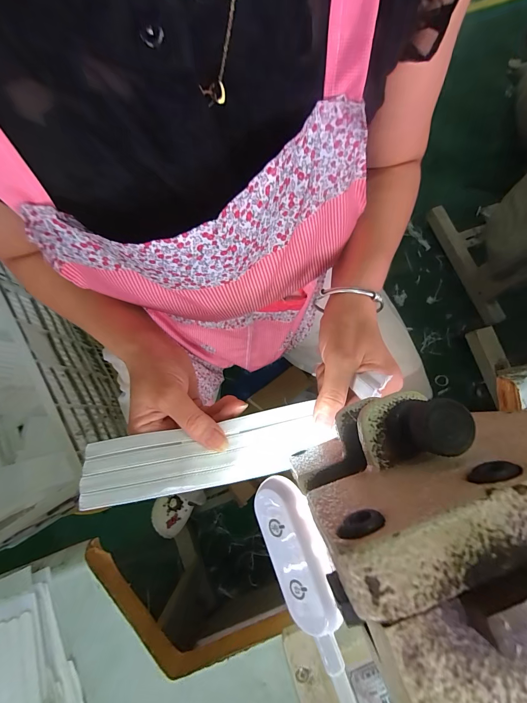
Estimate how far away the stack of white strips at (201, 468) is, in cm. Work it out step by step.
Endpoints: (79, 479), (335, 431)
True span ≈ 21.3 cm
Span in pixels = sqrt((335 - 79)^2 + (479 - 431)^2) = 260 px
Focal length ≈ 310 px
Depth = focal length * true span / span in pixels = 310 * 21.3 / 260 = 25.4 cm
